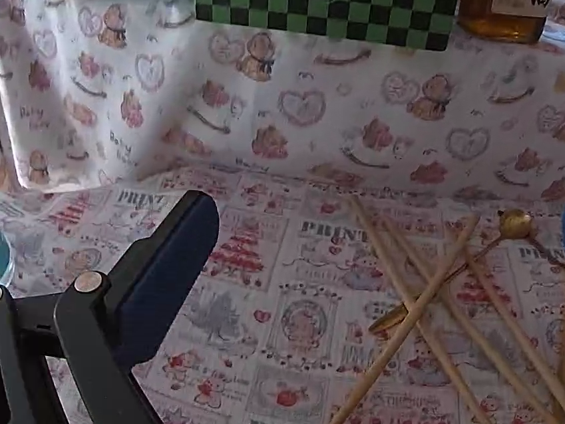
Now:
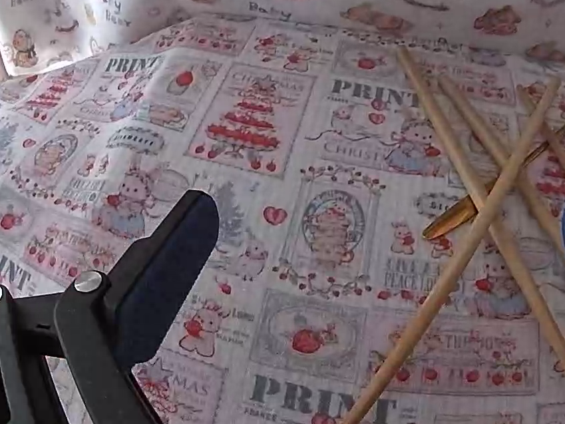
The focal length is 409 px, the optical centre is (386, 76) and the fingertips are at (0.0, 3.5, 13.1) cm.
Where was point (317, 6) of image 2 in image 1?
[288, 164]
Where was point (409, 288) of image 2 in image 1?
[359, 365]
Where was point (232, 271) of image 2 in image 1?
[232, 352]
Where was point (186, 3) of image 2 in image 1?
[184, 154]
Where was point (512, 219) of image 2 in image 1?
[437, 319]
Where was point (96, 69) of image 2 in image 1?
[109, 198]
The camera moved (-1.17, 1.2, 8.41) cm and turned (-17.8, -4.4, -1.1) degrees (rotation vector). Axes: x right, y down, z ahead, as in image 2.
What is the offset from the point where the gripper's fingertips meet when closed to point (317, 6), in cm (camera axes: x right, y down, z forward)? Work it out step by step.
Same point in image 1: (288, 164)
Lens distortion: too large to triangulate
Depth by eye: about 25.5 cm
Right of the camera: about -4.4 cm
Down from the camera: about -4.5 cm
Offset = (right, down, depth) - fingertips = (-4.4, -4.5, 25.5) - (0.0, 3.5, 13.1) = (-4.4, -8.0, 12.4) cm
Is that point where the fingertips would close? no
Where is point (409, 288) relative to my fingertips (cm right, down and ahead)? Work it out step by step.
Same point in image 1: (359, 365)
Lens distortion: too large to triangulate
Depth by eye: about 15.6 cm
Right of the camera: about 1.0 cm
Down from the camera: about 8.9 cm
Offset = (right, down, depth) - fingertips = (1.0, 8.9, 15.6) - (0.0, 3.5, 13.1) = (1.0, 5.4, 2.5) cm
Is that point where the fingertips would close? no
